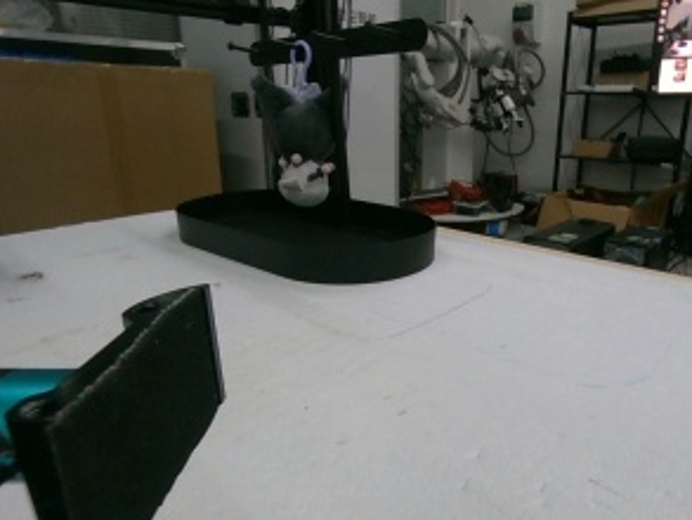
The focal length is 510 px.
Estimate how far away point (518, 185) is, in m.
3.41
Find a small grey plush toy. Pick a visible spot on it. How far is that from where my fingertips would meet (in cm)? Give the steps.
Where the fingertips would meet: at (448, 322), depth ≈ 11.2 cm
Small grey plush toy: at (296, 109), depth ≈ 48.6 cm
Ahead = object depth - fingertip depth = 48.6 - 11.2 = 37.4 cm
Right of the fingertips ≈ -11.4 cm
Down from the fingertips ≈ -17.4 cm
Distance = sqrt(ahead^2 + right^2 + down^2) = sqrt(37.4^2 + (-11.4)^2 + (-17.4)^2) = 42.8 cm
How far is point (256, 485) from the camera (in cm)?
19.1
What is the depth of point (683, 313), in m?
0.34
